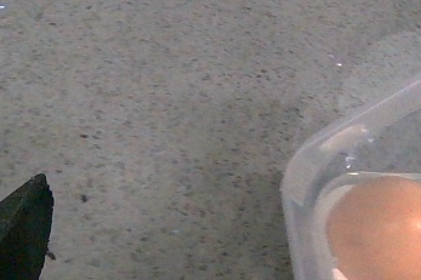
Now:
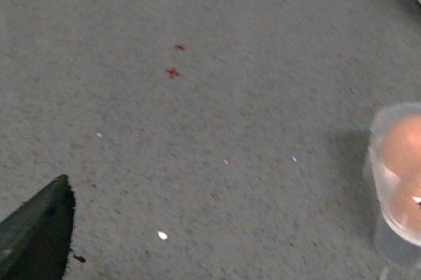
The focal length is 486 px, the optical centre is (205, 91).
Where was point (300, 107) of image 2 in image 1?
[187, 118]
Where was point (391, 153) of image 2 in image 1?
out of view
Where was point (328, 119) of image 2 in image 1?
[234, 141]
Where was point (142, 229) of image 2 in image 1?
out of view
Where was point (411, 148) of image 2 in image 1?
[414, 278]
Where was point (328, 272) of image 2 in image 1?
out of view
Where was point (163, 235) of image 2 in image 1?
out of view
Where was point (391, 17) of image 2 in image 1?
out of view
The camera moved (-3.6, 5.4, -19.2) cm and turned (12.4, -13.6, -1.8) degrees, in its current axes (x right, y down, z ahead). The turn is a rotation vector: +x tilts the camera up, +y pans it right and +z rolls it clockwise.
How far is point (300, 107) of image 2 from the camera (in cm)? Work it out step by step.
Same point in image 1: (187, 118)
Lens distortion: small
Corrected for the turn = (187, 118) rotated by (-12.4, 13.6, 1.8) degrees = (303, 230)
Parallax in y = 230 − 107 = 123 px
Pixels from centre = 230 − 91 = 139 px
Depth = (focal length × move down − pixels from centre × move ahead) ÷ parallax = (486 × 5.4 − 139 × (-19.2)) ÷ 123 = (2624.4 − (-2668.8)) ÷ 123 = 5293.2 ÷ 123 = 43.0 cm
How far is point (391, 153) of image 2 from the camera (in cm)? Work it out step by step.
Same point in image 1: out of view, so can't triangulate
Estimated depth ≈ 31.5 cm
